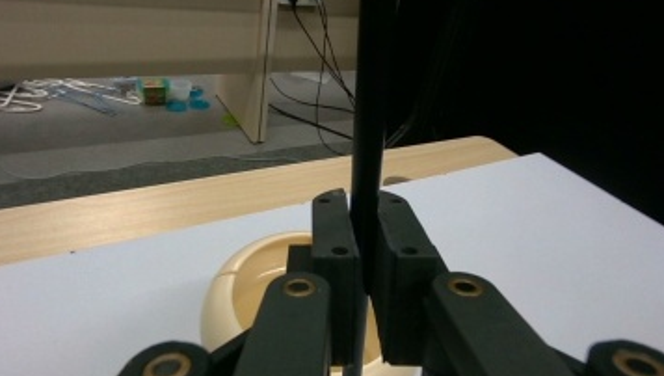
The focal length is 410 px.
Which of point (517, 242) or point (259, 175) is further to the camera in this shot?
point (259, 175)

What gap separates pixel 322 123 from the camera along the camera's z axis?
2023mm

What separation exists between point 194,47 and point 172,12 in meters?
0.135

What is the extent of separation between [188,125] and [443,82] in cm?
112.0

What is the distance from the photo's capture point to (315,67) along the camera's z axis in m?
1.691

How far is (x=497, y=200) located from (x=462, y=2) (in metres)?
0.962

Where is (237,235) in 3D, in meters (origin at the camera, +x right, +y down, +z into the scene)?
(-0.083, 0.042, 0.353)

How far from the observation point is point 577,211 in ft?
1.583

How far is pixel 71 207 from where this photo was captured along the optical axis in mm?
372

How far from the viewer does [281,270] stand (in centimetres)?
22.5

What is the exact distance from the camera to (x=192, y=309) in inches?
11.07

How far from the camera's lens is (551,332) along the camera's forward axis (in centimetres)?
32.3

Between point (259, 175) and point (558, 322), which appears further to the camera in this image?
point (259, 175)

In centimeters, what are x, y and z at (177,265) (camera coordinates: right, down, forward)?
(-12.1, 6.0, 31.2)

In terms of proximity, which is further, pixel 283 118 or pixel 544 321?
pixel 283 118

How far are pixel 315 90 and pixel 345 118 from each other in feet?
1.176

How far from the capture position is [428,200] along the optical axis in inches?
17.68

